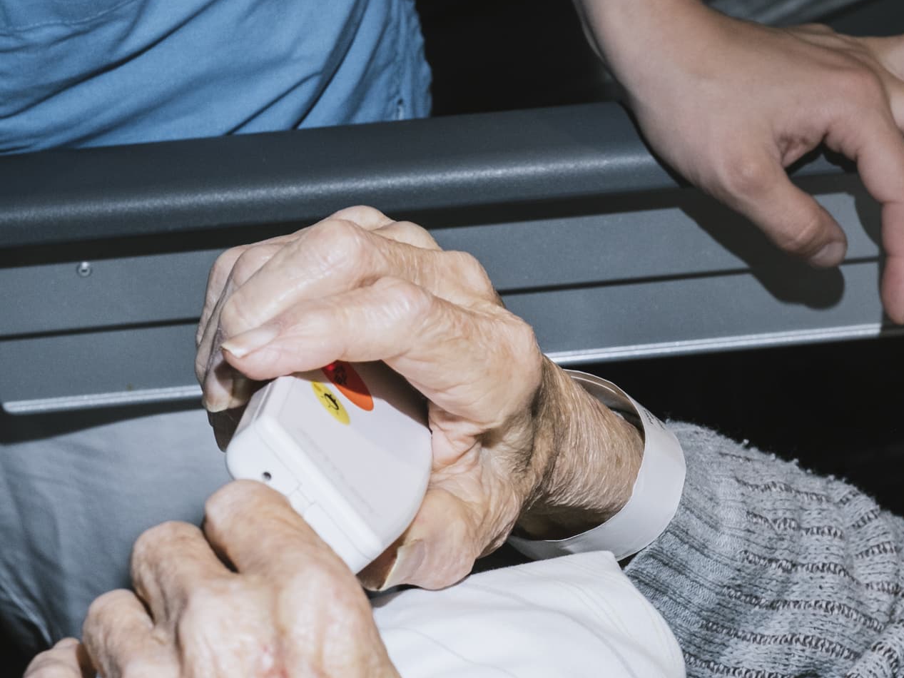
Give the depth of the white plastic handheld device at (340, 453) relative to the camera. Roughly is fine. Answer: About 45cm
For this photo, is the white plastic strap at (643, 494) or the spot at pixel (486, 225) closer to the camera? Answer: The white plastic strap at (643, 494)
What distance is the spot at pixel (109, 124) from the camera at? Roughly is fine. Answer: About 74cm
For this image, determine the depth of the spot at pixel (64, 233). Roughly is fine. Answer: About 67cm
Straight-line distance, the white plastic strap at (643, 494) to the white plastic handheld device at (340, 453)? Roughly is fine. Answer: About 17cm
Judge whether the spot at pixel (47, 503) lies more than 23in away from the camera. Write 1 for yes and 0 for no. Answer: 1
